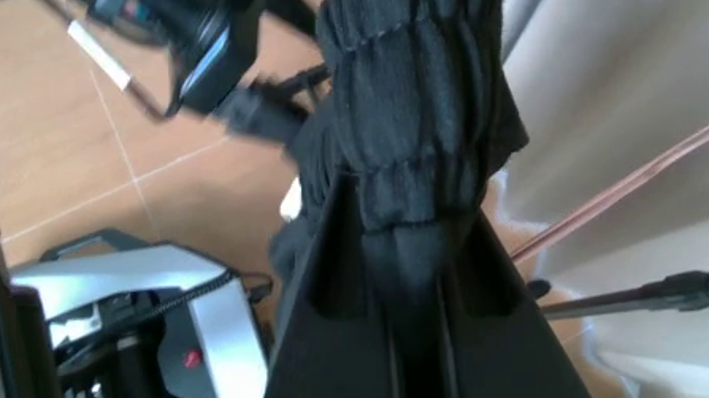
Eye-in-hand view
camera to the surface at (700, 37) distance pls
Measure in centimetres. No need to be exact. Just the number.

54

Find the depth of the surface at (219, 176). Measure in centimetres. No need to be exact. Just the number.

129

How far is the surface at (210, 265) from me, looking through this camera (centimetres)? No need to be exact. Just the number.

98

